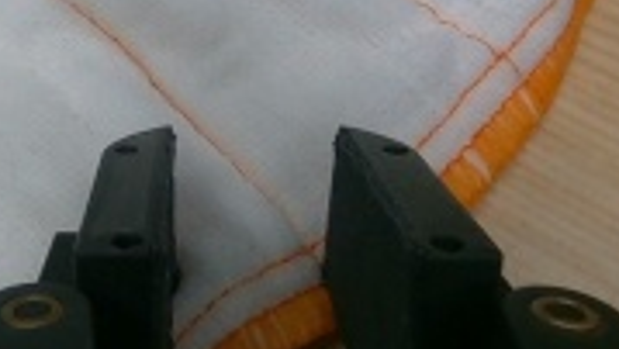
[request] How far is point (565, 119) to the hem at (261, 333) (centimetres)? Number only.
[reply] 6.4
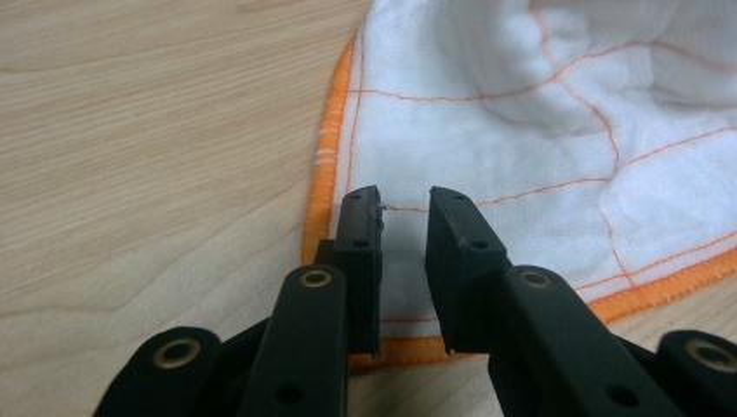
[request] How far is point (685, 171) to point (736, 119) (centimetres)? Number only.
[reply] 3.1
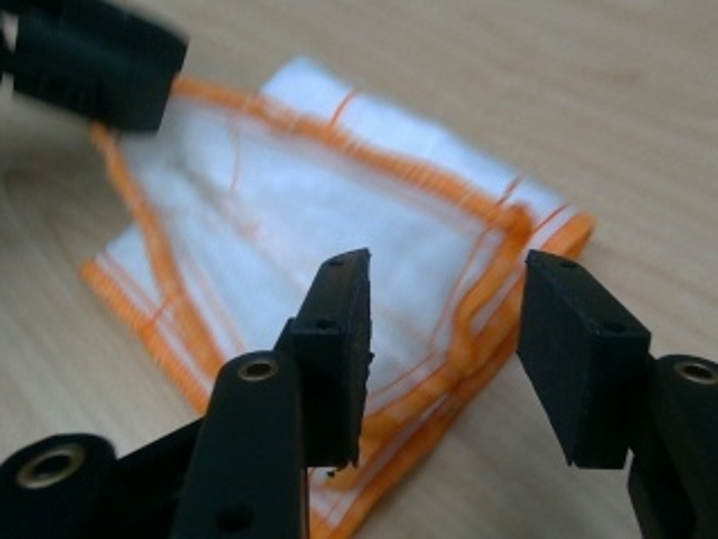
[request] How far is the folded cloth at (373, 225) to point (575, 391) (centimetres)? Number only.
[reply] 10.6
